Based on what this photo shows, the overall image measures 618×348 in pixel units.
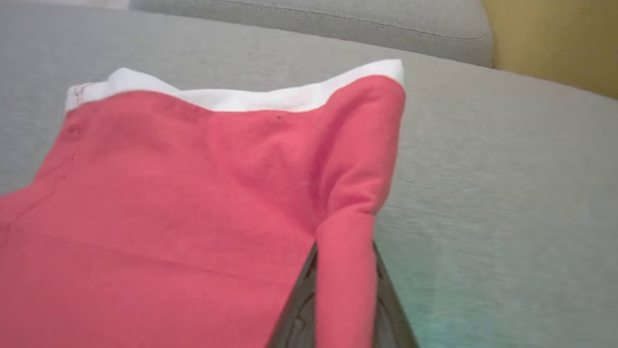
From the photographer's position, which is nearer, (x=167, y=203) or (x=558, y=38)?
(x=167, y=203)

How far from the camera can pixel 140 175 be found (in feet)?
0.466

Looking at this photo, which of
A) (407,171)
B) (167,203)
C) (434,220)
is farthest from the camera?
(407,171)

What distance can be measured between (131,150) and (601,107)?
38.3cm

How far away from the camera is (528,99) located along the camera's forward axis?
253mm

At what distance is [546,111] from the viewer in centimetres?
24.1

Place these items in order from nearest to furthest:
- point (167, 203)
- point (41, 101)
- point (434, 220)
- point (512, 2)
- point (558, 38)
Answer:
point (167, 203) < point (434, 220) < point (41, 101) < point (558, 38) < point (512, 2)

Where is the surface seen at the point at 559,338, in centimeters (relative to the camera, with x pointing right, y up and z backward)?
(11.4, -7.4, -11.6)

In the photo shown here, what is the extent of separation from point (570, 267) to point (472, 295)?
6.3 cm

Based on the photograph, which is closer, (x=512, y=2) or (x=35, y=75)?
(x=35, y=75)

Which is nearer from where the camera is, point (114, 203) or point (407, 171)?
point (114, 203)

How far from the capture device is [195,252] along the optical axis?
12.4 cm

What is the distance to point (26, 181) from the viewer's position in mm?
167

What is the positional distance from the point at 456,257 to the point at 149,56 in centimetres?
26.7

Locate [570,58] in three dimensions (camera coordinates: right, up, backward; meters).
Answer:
(0.339, 0.152, -0.368)

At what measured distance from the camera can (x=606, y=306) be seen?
12.6cm

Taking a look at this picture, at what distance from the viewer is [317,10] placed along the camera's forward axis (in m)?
0.440

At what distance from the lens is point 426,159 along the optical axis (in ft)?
0.615

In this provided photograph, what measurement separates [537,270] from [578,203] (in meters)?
0.069

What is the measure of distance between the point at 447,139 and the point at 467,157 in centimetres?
1.9

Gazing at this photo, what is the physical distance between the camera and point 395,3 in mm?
442

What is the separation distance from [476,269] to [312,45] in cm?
24.0

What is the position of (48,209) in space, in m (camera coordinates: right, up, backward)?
(-0.113, -0.016, -0.138)
